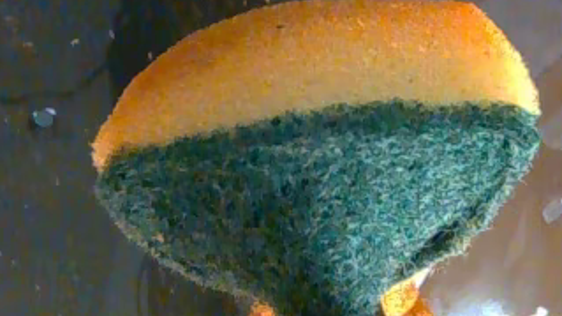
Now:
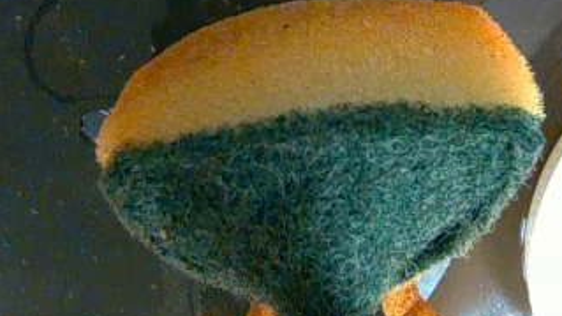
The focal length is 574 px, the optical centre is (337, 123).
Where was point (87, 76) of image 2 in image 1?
[34, 61]
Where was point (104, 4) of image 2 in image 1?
out of view
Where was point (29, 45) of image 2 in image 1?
out of view
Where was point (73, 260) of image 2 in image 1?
[7, 267]
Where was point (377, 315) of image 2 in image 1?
on the gripper
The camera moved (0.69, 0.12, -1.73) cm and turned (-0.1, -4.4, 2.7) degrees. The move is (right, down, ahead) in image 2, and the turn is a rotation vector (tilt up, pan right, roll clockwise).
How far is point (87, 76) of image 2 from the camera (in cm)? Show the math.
Match in image 1: (34, 61)
Lens distortion: small
Without the rotation = (34, 61) rotated by (0.1, 4.4, -2.7) degrees = (86, 75)
Shift in x = 86 − 87 = -1 px, too small to triangulate
Depth ≈ 20.3 cm
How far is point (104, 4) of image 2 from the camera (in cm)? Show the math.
Match in image 1: out of view, so can't triangulate
Depth ≈ 19.8 cm
